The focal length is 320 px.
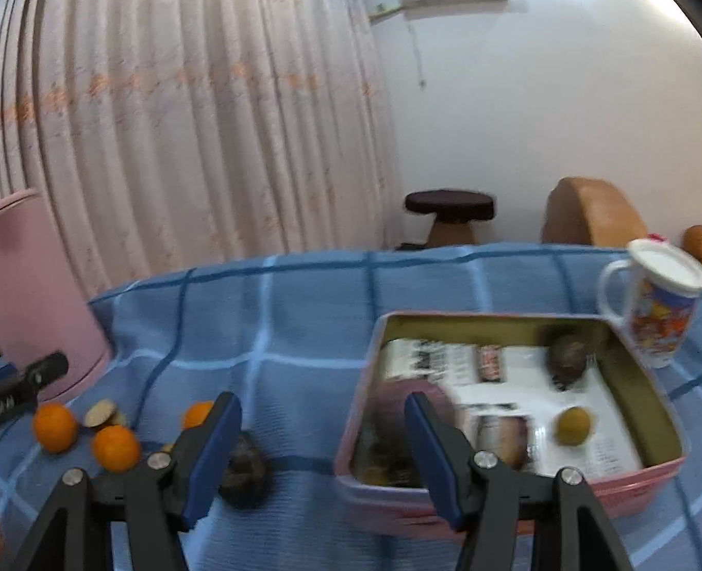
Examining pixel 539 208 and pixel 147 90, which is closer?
pixel 147 90

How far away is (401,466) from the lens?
0.161m

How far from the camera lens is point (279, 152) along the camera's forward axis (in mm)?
1370

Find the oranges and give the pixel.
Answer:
(54, 427)

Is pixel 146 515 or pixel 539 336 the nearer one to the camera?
pixel 146 515

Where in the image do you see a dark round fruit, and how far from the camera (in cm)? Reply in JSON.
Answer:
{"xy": [244, 472], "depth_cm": 13.8}

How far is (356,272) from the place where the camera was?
311 millimetres

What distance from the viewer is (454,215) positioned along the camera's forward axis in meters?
1.902

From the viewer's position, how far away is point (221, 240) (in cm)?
123.3

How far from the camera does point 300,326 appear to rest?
0.942 ft

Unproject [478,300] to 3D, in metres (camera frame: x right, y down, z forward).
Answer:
(0.120, 0.012, 0.281)

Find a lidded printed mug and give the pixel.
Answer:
(659, 305)

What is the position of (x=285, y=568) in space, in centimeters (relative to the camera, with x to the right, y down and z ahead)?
(-2.8, 13.6, 10.5)

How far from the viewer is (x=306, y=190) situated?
5.269ft

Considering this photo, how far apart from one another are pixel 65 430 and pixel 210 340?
0.174 m

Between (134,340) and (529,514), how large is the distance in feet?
1.217

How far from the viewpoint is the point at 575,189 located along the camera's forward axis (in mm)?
1036

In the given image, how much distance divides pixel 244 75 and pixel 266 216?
26.13 inches

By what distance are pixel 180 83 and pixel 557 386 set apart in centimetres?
135.4

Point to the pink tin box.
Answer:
(648, 472)

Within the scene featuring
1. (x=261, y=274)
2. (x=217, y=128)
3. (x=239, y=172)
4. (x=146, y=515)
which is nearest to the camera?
(x=146, y=515)

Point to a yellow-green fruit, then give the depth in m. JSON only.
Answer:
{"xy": [574, 425], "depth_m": 0.144}
